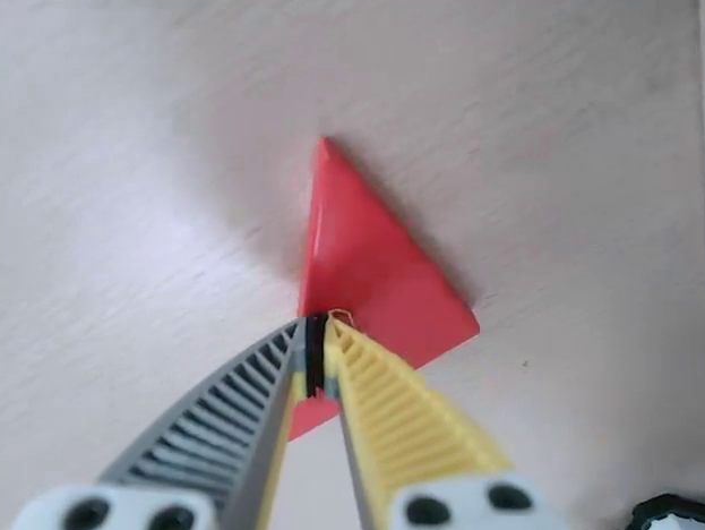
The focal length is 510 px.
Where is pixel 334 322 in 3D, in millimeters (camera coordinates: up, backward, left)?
(-13, -119, 4)

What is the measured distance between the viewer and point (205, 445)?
0.278 ft

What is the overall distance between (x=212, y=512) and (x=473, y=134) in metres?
0.088

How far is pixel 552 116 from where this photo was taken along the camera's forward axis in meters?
0.112

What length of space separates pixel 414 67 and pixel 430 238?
4.3 cm

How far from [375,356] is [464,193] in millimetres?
44

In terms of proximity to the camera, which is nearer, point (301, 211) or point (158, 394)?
point (301, 211)

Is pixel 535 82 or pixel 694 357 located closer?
pixel 535 82

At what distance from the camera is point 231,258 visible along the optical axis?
0.123 m

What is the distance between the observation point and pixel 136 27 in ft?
0.293

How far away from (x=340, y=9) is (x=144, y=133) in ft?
0.146

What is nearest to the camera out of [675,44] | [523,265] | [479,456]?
[479,456]

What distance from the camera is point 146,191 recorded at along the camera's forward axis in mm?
109

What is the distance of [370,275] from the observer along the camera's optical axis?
0.126 meters

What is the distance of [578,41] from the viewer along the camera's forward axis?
0.102 meters

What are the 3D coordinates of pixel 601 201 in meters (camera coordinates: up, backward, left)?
(0.016, -0.129, -0.061)

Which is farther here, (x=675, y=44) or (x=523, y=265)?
(x=523, y=265)

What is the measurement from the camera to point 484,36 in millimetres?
99

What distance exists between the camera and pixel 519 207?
0.416 ft

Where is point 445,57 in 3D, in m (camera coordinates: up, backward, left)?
(0.041, -0.101, -0.018)

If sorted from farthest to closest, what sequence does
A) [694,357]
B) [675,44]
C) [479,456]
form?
[694,357] > [675,44] > [479,456]

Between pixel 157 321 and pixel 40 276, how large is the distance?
29 millimetres
